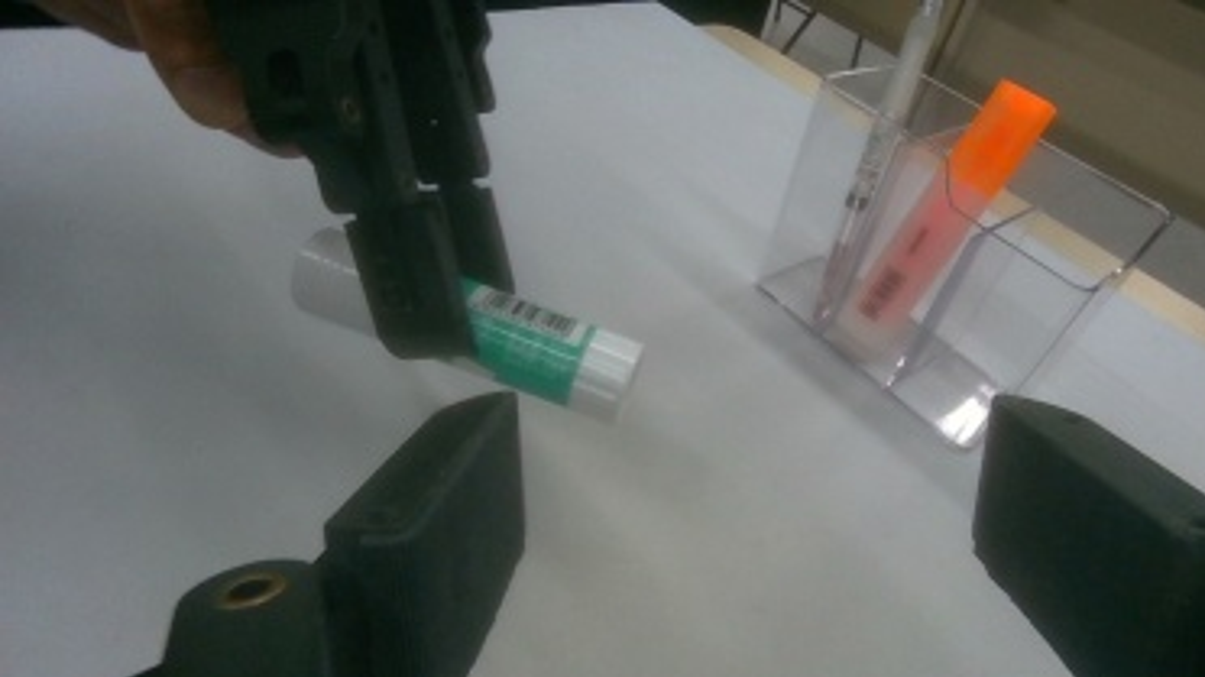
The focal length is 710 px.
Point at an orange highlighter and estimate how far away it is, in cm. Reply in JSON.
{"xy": [1009, 124], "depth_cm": 26.7}
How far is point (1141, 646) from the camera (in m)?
0.070
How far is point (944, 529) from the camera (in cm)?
26.1
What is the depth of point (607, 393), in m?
0.193
